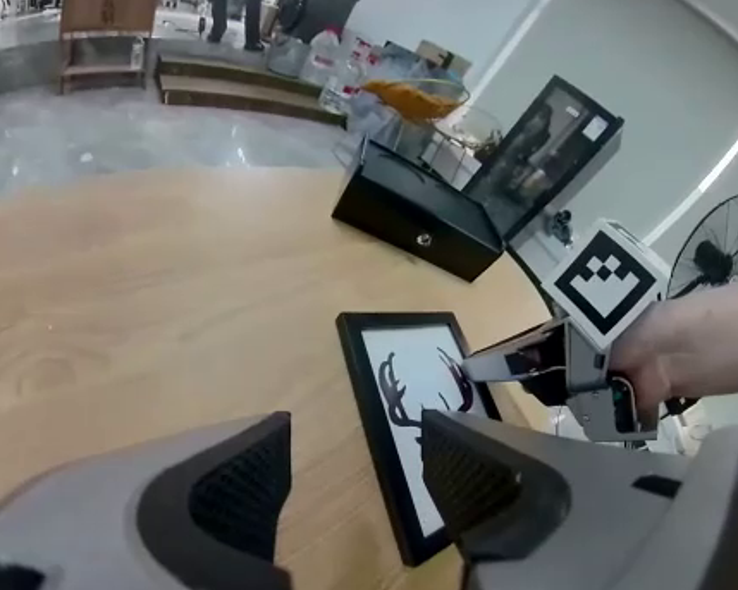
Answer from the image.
Input: is pixel (329, 406) further away than 23 centimeters from cam
Output: Nope.
Input: is pixel (422, 133) further away than 100 centimeters from cam
Output: Yep.
Input: is pixel (190, 224) further away than 11 centimeters from cam
Output: Yep.
